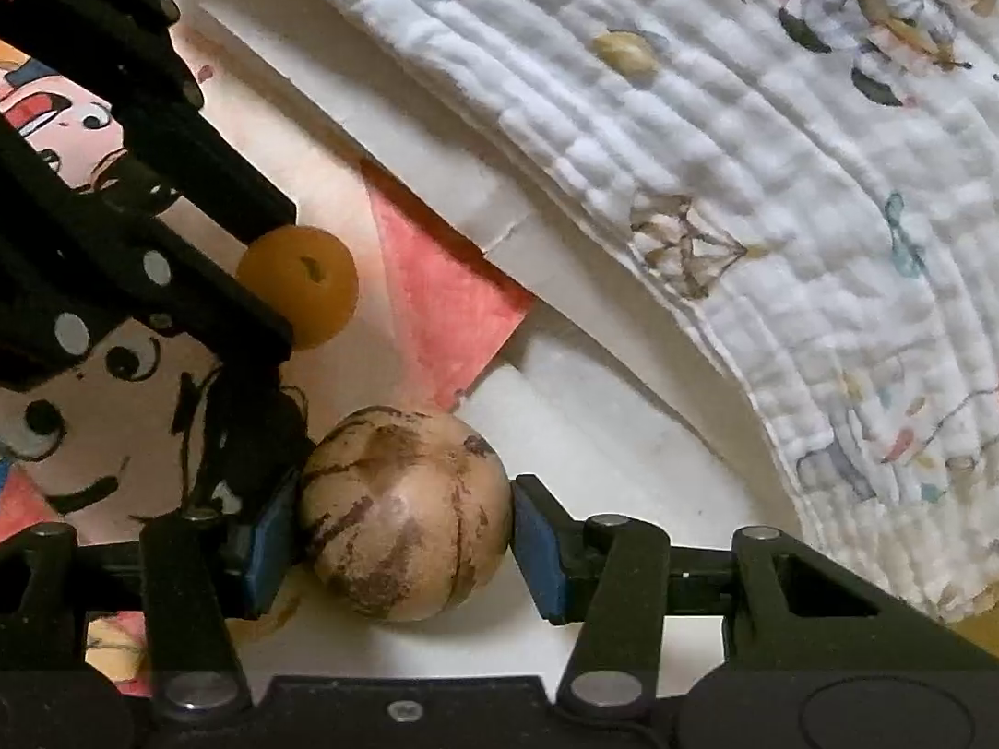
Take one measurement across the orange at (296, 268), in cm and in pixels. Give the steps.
Actual span ~ 3.1 cm
Edge pixels: (267, 232), (344, 328)
Span in the image = sqrt((344 - 267)**2 + (328 - 232)**2) = 123 px
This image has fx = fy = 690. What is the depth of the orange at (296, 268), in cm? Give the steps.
Depth = focal length * actual span / span in the image = 690 * 3.1 / 123 = 17.4 cm
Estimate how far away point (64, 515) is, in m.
0.137
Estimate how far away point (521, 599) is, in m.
0.180
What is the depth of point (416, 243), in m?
0.234
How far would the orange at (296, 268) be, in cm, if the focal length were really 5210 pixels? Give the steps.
Depth = focal length * actual span / span in the image = 5210 * 3.1 / 123 = 131.3 cm
